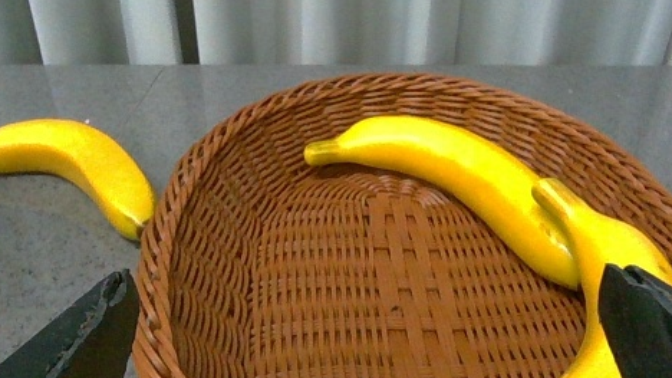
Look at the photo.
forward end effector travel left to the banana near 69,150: 267 millimetres
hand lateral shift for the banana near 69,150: left by 172 millimetres
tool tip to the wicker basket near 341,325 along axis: 127 millimetres
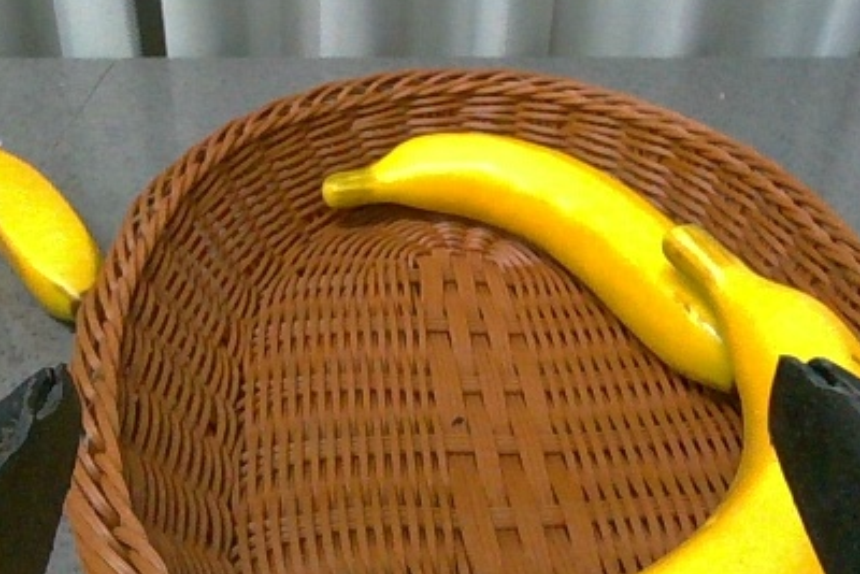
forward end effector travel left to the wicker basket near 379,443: 128 millimetres
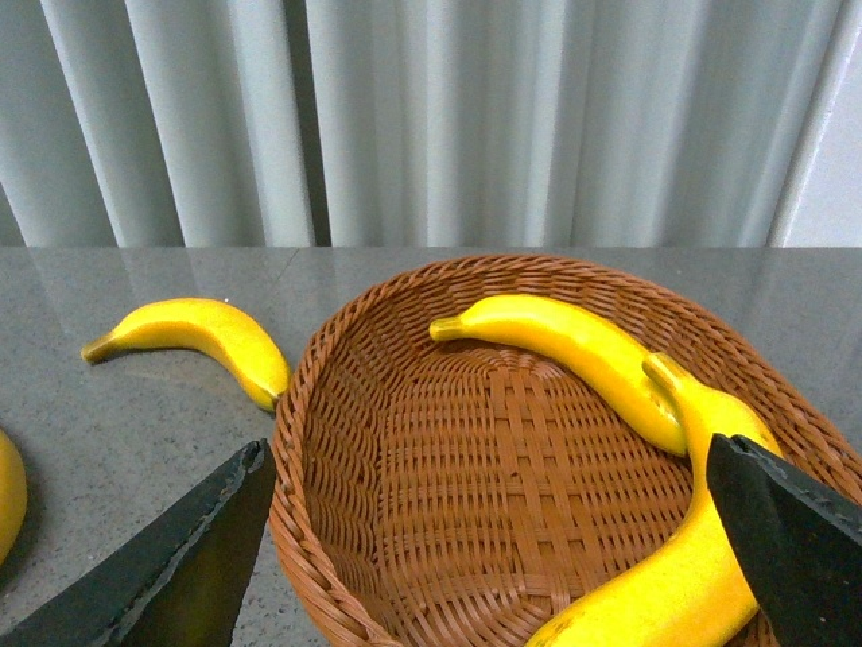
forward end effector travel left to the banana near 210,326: 267 millimetres
